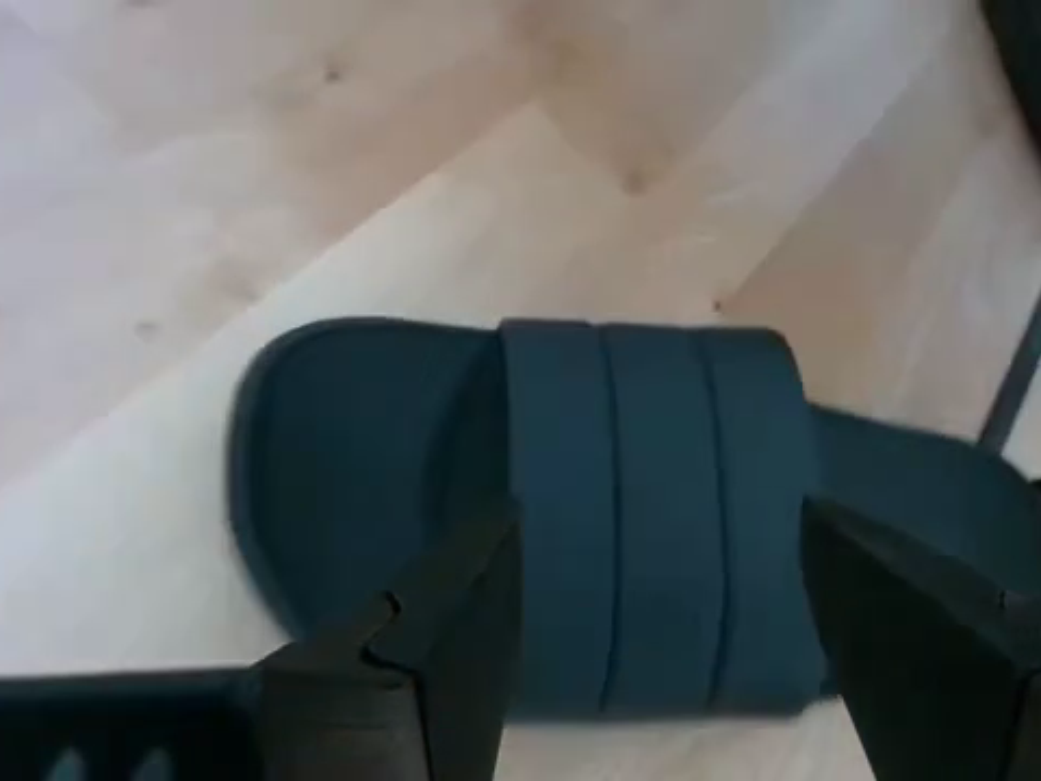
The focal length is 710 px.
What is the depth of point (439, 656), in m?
0.064
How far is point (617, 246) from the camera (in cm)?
22.1
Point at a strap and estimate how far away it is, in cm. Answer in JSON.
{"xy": [554, 350], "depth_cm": 14.8}
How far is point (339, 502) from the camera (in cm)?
15.1
